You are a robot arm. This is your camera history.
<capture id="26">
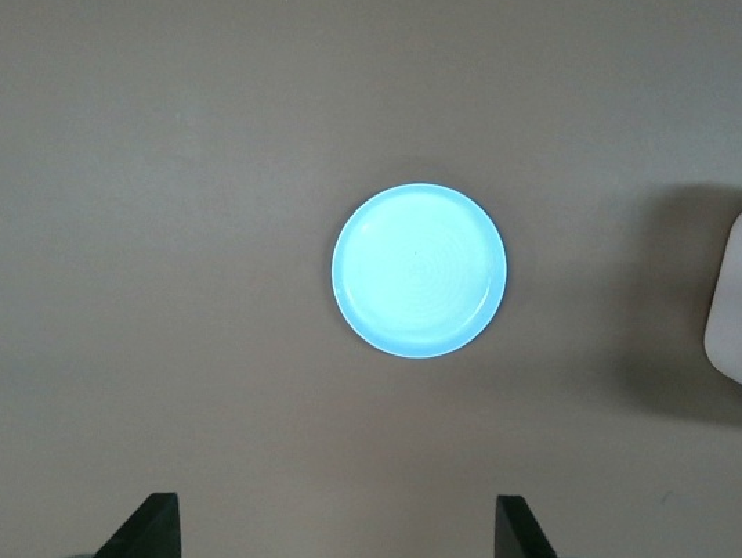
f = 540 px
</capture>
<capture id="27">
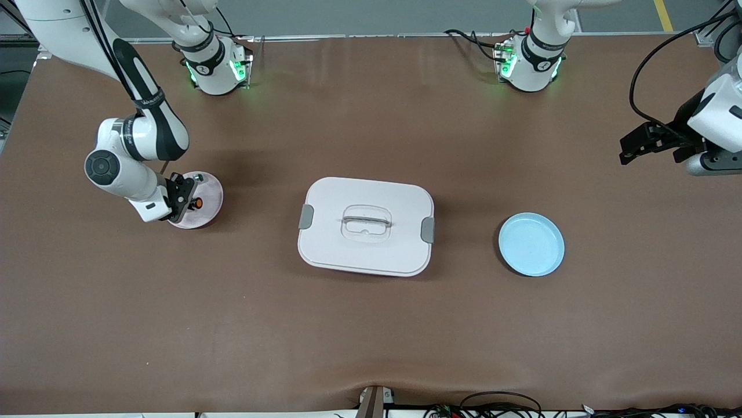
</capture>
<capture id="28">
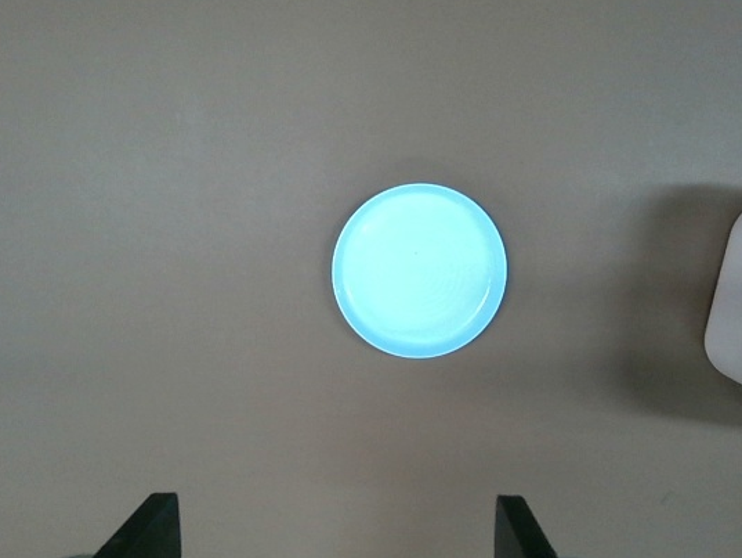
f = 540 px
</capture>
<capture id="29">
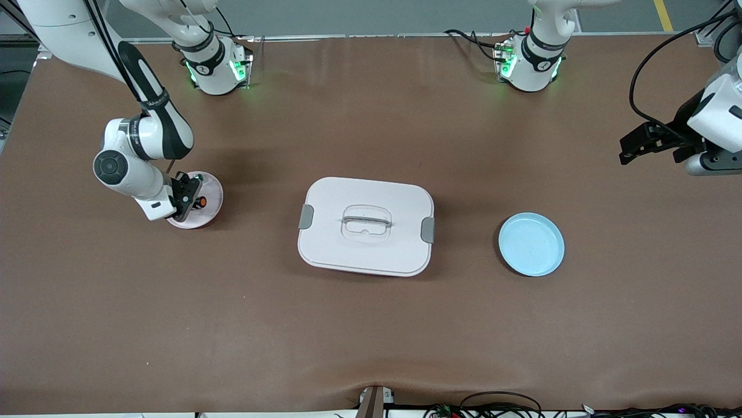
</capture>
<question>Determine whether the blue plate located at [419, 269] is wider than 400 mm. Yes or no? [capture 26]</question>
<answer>No</answer>
